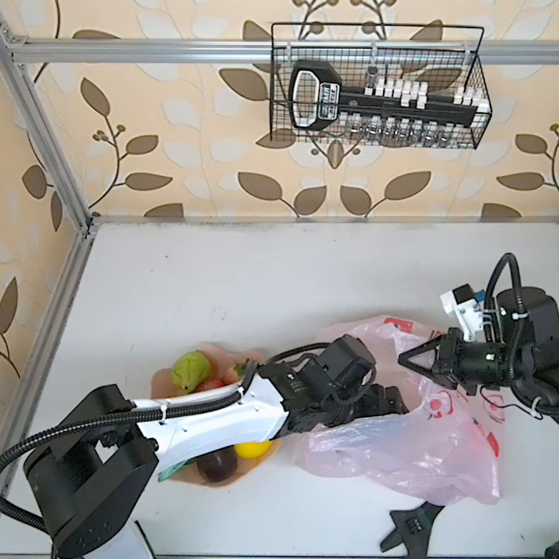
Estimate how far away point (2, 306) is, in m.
0.964
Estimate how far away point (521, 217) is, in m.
1.261
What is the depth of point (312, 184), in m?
1.196
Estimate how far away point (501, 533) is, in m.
0.806
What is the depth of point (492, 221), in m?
1.241
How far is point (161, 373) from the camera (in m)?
0.899
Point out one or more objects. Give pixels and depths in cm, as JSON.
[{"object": "black socket set holder", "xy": [319, 99], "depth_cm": 85.6}]
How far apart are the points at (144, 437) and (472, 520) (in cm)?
59.1
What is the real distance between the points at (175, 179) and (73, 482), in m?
0.828
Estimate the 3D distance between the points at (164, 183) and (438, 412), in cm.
78.2
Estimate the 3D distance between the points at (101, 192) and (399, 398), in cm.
83.8
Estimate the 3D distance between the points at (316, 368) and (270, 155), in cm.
59.1
